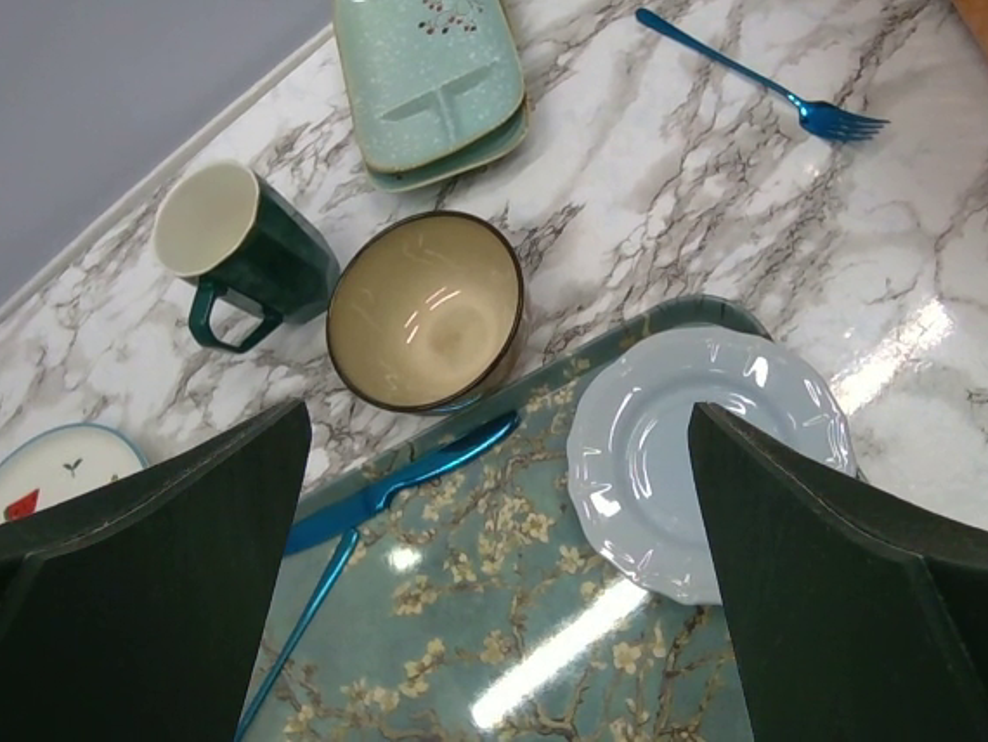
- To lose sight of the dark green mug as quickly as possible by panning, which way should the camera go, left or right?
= right
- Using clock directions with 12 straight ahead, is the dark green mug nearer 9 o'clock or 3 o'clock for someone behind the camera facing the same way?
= 9 o'clock
